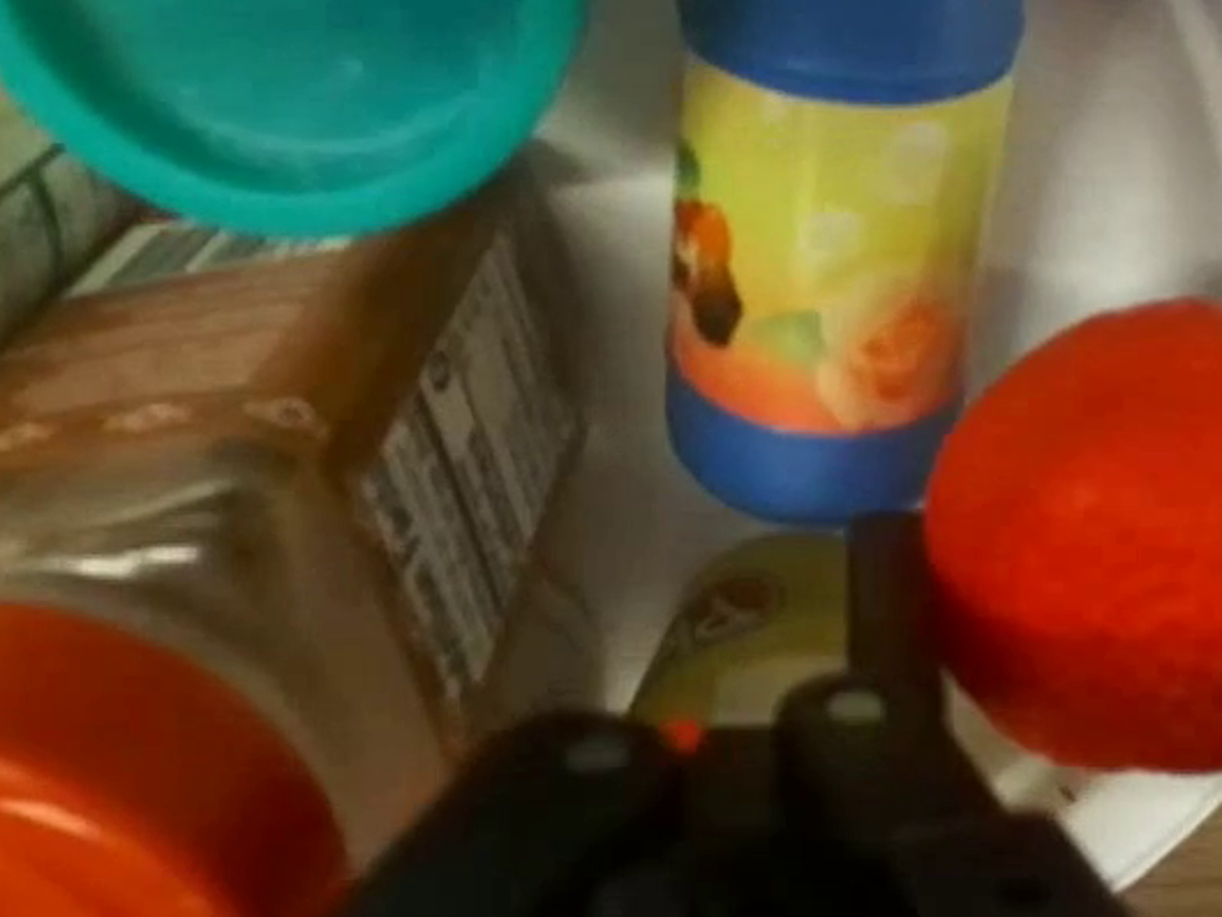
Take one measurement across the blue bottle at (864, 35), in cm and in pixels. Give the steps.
True span ≈ 3.1 cm
Edge pixels: (681, 26), (1020, 44)
Span in pixels = √((1020 − 681)² + (44 − 26)²) = 339 px
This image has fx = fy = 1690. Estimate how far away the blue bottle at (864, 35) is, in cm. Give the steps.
Distance from the camera = focal length × true span ÷ span in pixels = 1690 × 3.1 ÷ 339 = 15.5 cm
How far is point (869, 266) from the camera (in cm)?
16.2
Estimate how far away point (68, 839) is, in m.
0.11
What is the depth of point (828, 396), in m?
0.17
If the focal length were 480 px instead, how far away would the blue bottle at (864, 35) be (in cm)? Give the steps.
Distance from the camera = focal length × true span ÷ span in pixels = 480 × 3.1 ÷ 339 = 4.4 cm
